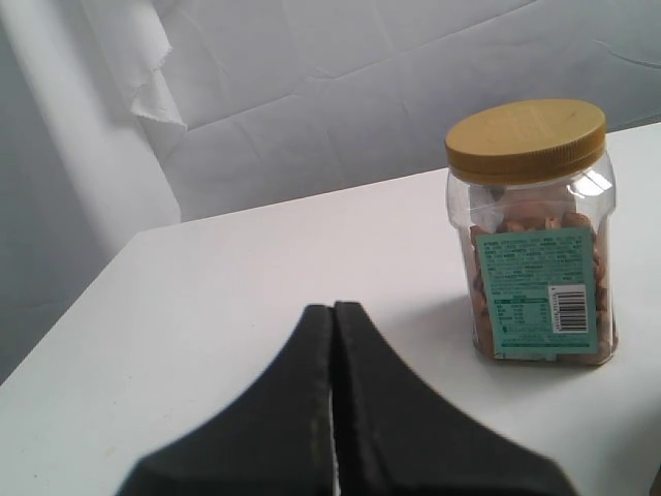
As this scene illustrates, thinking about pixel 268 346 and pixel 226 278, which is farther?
pixel 226 278

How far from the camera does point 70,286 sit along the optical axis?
89.8cm

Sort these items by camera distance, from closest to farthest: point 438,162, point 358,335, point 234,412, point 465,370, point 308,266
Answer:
point 234,412, point 358,335, point 465,370, point 308,266, point 438,162

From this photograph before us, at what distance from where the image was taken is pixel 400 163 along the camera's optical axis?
2.739ft

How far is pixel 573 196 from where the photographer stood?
27.0 cm

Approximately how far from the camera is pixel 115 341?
0.513 m

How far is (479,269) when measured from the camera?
31.4 cm

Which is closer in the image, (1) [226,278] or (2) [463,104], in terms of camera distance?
(1) [226,278]

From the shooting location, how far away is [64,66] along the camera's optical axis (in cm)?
72.1

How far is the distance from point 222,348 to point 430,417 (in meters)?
0.408

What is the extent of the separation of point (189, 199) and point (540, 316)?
27.19 inches

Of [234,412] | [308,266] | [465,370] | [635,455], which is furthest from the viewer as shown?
[308,266]

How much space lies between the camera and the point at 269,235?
621mm

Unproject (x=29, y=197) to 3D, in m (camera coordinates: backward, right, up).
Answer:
(-0.815, -0.475, 0.043)

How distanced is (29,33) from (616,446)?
78.7 cm

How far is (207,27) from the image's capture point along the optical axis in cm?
74.8

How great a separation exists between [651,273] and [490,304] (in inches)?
6.12

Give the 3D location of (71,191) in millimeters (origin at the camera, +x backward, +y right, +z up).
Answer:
(-789, -395, 51)

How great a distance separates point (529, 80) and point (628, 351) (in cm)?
53.3

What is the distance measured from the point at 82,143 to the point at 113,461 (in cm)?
51.7

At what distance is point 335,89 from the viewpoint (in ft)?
2.557

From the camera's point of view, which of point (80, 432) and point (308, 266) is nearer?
point (80, 432)

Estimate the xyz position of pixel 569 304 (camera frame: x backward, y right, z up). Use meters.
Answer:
(-0.305, 0.143, -0.047)
